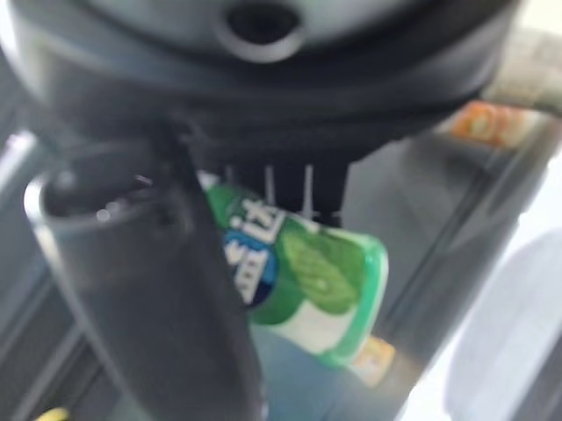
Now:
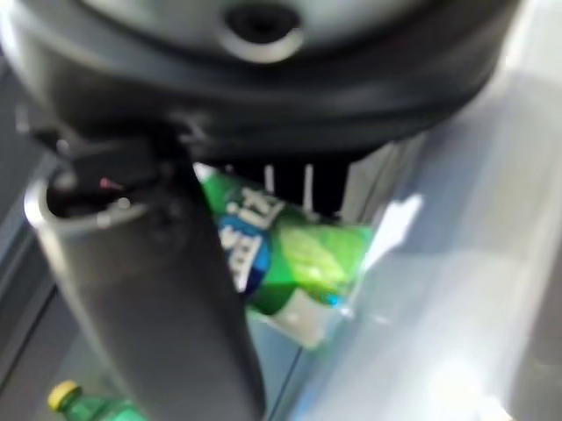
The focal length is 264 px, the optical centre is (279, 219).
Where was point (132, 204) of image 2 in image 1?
on the gripper
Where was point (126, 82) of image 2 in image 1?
on the gripper
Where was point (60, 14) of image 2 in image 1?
on the gripper
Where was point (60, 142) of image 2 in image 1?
on the gripper
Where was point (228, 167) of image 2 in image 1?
on the gripper
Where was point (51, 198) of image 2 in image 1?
on the gripper
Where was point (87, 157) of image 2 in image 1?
on the gripper
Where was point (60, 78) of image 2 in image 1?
on the gripper
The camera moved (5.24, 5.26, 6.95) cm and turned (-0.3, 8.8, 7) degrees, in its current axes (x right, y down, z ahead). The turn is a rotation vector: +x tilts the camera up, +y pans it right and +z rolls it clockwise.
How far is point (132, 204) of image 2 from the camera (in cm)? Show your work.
Match in image 1: it moves with the camera, so can't triangulate
Estimated depth ≈ 5.4 cm
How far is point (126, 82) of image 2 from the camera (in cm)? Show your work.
Match in image 1: it moves with the camera, so can't triangulate
Estimated depth ≈ 4.7 cm
